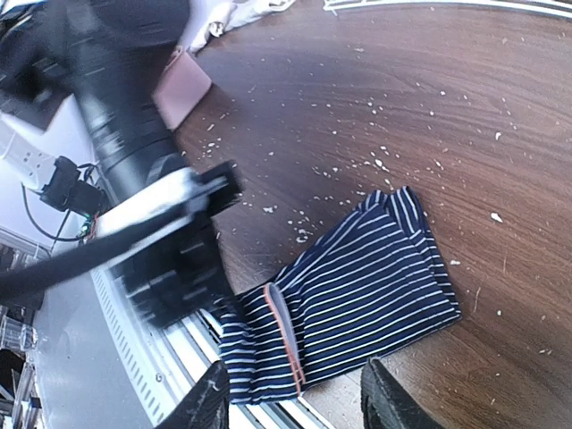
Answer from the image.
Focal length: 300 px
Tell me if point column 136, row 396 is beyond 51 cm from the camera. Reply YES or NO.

NO

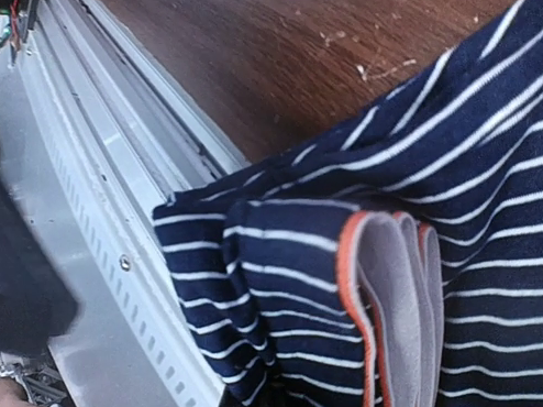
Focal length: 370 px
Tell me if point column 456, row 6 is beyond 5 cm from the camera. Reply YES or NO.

YES

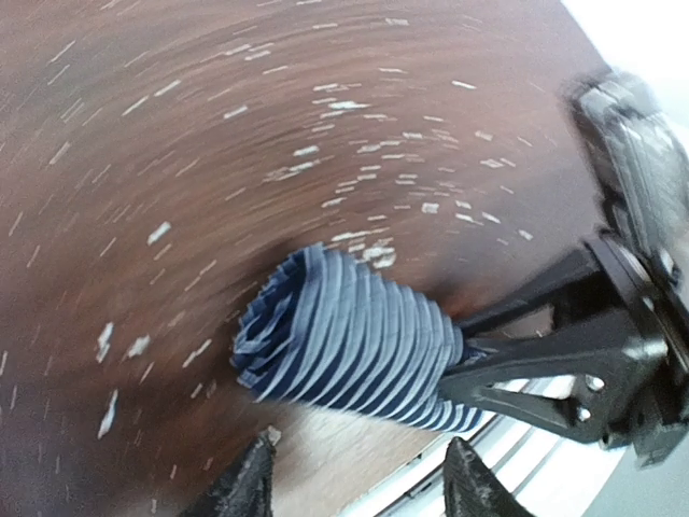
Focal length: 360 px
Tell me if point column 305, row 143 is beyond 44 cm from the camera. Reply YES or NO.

NO

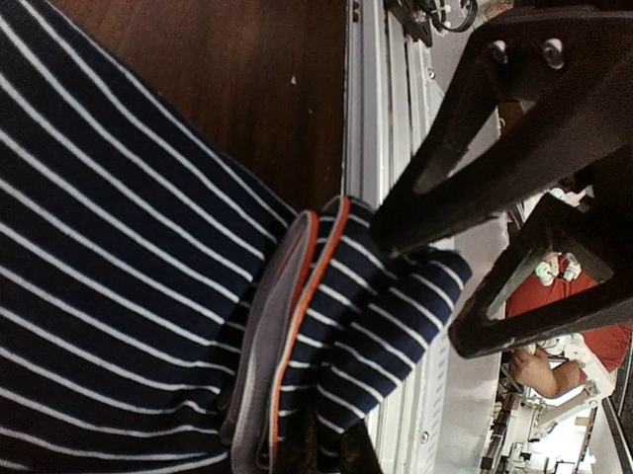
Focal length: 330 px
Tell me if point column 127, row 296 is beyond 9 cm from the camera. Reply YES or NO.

NO

